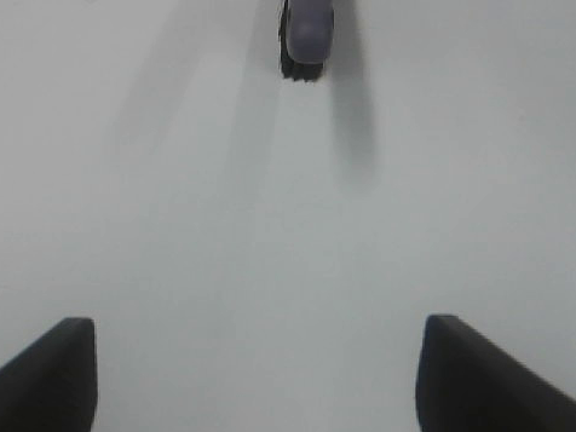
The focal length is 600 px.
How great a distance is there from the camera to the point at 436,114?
19.50 inches

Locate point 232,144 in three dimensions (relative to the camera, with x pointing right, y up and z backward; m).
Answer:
(-0.043, 0.055, -0.464)

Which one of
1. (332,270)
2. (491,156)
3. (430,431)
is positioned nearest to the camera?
(430,431)

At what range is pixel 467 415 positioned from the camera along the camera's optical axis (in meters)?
0.10

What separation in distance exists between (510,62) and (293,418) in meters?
0.37

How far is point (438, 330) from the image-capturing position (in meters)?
0.11

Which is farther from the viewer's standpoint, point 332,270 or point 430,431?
point 332,270

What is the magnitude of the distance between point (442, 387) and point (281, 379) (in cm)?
24.9

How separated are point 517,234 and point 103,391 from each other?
0.28 metres

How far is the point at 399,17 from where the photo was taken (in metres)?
0.58

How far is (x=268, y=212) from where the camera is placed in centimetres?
42.5

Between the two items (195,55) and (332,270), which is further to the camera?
(195,55)

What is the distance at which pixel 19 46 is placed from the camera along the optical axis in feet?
1.72

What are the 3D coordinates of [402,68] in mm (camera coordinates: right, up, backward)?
(99, 128, -529)

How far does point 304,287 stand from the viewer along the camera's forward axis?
1.274 ft

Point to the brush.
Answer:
[306, 5]

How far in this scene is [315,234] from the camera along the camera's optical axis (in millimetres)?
415

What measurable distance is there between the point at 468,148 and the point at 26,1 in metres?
0.43
